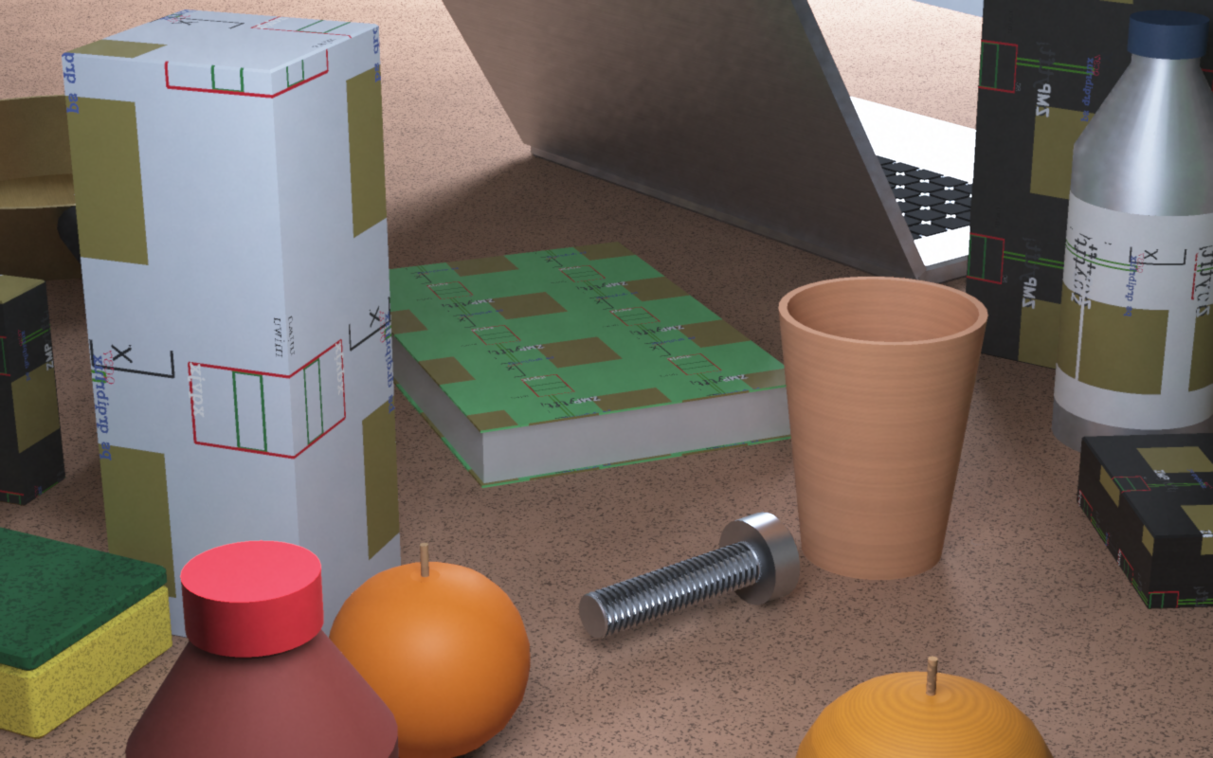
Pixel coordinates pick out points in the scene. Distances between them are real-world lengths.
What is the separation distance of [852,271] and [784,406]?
226 mm

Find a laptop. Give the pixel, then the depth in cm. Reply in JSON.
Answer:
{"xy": [730, 124], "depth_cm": 108.1}

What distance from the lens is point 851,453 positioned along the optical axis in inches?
29.13

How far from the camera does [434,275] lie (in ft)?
3.305

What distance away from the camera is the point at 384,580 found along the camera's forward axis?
25.13 inches

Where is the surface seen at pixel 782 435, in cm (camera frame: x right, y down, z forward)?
(7.3, 2.3, 88.4)

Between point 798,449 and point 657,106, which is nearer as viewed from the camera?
point 798,449

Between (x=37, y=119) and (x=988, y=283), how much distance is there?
1.944 ft

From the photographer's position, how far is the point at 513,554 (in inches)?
30.76

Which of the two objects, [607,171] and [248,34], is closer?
[248,34]

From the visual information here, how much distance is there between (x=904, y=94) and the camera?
1.447 meters

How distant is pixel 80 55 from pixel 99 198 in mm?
45

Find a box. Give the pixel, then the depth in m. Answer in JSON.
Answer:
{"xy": [238, 290], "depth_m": 0.665}

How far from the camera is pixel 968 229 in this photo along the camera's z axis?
1115 millimetres

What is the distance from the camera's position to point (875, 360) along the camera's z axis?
72.1 cm

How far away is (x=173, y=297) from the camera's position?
2.214ft

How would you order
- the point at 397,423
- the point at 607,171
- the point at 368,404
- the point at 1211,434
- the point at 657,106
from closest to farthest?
the point at 368,404 → the point at 1211,434 → the point at 397,423 → the point at 657,106 → the point at 607,171

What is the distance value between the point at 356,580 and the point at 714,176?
0.464m

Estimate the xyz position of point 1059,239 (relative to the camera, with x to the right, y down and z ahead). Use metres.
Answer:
(0.199, -0.061, 0.936)
